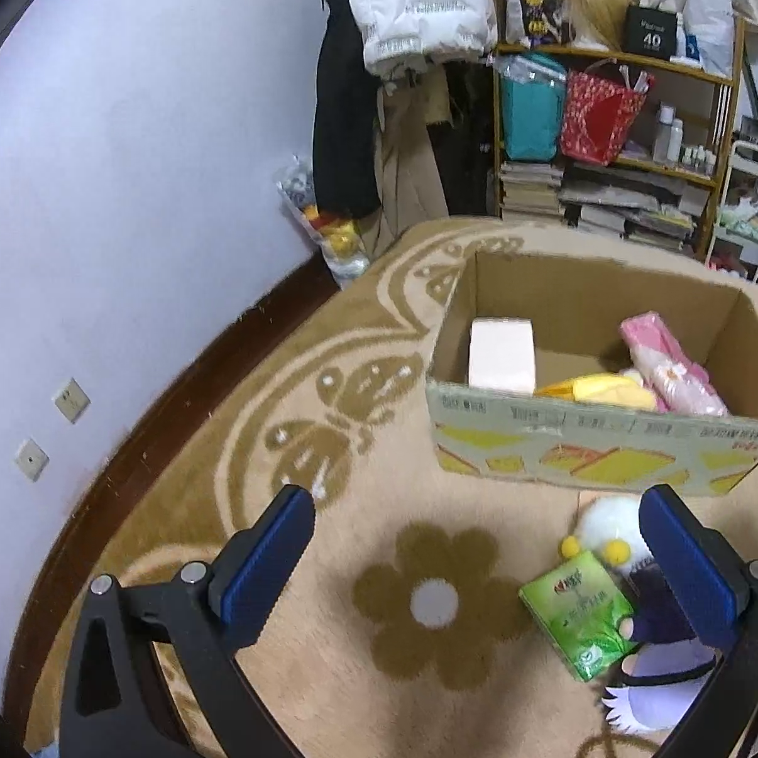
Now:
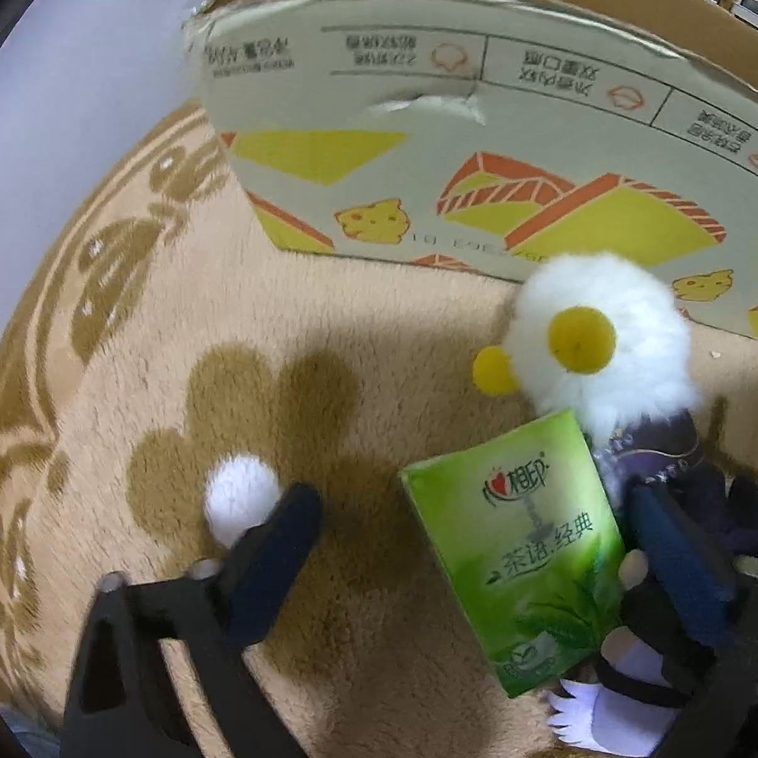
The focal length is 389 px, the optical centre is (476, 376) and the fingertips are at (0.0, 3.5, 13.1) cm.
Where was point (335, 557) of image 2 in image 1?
[488, 625]
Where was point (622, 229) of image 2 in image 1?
[625, 464]
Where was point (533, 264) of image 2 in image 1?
[583, 482]
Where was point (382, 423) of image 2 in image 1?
[511, 562]
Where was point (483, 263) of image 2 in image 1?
[559, 480]
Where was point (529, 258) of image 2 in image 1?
[581, 478]
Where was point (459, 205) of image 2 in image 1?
[549, 460]
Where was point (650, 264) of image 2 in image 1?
[642, 474]
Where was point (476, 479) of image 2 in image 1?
[551, 585]
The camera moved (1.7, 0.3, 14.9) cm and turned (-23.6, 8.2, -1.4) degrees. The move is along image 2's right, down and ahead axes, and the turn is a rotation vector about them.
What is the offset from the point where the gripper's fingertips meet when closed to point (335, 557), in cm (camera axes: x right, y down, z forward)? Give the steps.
Match in image 1: (488, 625)
Lens distortion: too large to triangulate
Depth ≈ 11.2 cm
Right of the camera ≈ -4.7 cm
Down from the camera ≈ 6.0 cm
From the fingertips = (right, down, depth) - fingertips = (-4.7, 6.0, 11.2) - (0.0, 3.5, 13.1) = (-4.7, 2.5, -1.9) cm
Between the fingers? no
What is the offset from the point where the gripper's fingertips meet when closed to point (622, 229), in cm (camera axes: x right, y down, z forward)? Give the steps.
Match in image 1: (625, 464)
Lens distortion: too large to triangulate
Depth ≈ 11.2 cm
Right of the camera ≈ 4.7 cm
Down from the camera ≈ -4.7 cm
From the fingertips = (right, down, depth) - fingertips = (4.7, -4.7, 11.2) - (0.0, 3.5, 13.1) = (4.7, -8.2, -1.9) cm
Between the fingers? no
